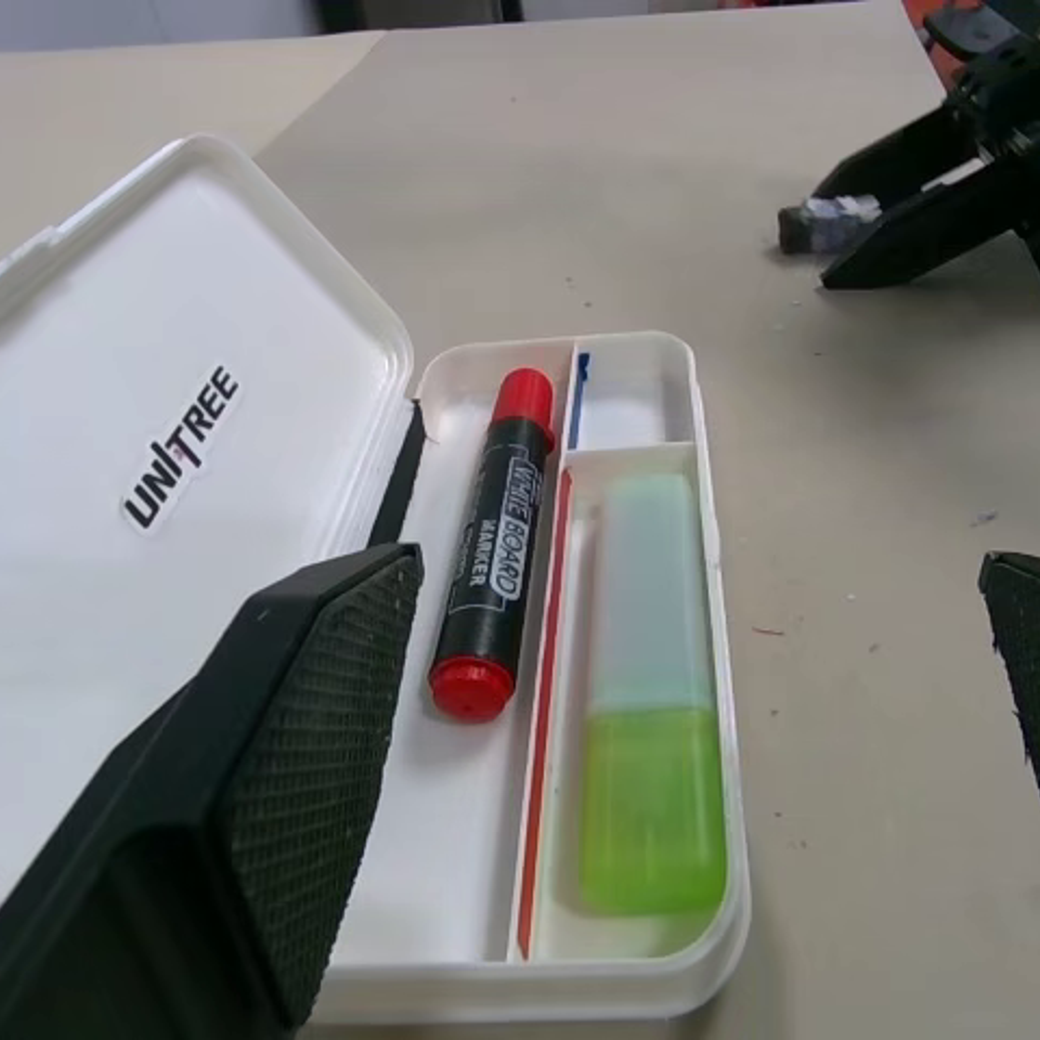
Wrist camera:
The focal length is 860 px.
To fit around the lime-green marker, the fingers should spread 2.5 centimeters.
